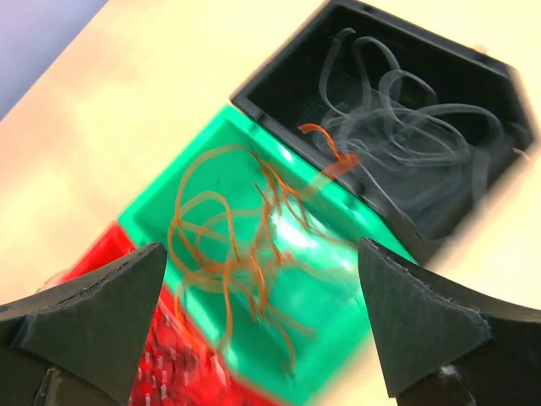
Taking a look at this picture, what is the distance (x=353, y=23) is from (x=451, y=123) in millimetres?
107

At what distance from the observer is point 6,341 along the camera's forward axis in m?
0.061

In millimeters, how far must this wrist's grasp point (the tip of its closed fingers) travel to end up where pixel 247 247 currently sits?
141

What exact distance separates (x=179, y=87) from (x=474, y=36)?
0.295 m

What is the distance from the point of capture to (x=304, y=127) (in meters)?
0.301

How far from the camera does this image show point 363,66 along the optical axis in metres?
0.281

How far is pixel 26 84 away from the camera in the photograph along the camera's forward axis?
497mm

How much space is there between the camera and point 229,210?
0.296 m

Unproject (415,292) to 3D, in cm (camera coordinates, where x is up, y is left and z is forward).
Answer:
(-2.4, -3.9, 9.0)

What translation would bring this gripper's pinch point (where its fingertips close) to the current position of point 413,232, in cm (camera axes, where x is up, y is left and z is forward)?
(0.3, -9.0, 5.1)

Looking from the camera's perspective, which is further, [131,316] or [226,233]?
[226,233]

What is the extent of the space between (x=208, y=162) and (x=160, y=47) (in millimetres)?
232

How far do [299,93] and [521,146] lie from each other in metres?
0.167

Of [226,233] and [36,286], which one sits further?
[36,286]

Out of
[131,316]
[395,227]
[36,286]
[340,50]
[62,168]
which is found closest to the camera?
[131,316]

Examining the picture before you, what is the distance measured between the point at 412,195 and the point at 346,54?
0.429 ft

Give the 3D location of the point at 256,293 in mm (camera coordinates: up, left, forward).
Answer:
(-72, 13, 272)

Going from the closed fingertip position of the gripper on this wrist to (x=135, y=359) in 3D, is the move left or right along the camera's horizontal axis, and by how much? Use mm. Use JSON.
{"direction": "left", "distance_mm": 43}

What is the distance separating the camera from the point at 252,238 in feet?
0.949

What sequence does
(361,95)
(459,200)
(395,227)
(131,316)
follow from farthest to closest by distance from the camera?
(361,95) > (459,200) > (395,227) > (131,316)

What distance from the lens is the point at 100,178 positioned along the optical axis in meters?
0.362

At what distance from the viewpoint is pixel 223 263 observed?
28.6 centimetres

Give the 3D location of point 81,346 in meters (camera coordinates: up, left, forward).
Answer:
(-0.036, 0.048, 0.084)

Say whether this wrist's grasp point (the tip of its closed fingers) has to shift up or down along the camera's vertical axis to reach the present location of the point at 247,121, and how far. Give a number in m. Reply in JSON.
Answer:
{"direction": "up", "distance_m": 0.079}

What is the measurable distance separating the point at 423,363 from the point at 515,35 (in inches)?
12.60

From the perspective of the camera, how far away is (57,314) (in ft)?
0.244
